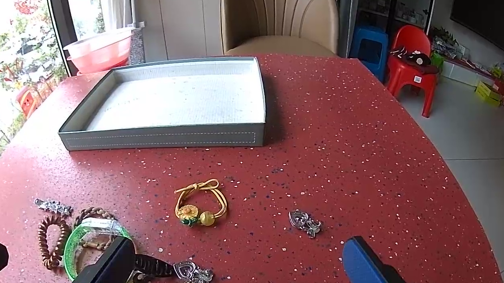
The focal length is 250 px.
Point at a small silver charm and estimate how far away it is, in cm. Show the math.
Location: (305, 223)
Opposite edges: (289, 212), (319, 232)
Apparent span = √((319 - 289)² + (232 - 212)²) = 36 px
Physical span ≈ 3.4 cm
Depth = focal length · physical span / apparent span = 250 · 3.4 / 36 = 23.6 cm
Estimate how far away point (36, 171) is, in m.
0.28
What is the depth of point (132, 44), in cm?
133.3
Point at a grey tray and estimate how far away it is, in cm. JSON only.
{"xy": [164, 138], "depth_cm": 28.7}
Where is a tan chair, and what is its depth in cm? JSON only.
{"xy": [279, 12], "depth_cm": 96.5}
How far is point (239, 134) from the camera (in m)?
0.28
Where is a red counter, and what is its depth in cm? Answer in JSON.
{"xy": [325, 144], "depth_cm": 30.3}
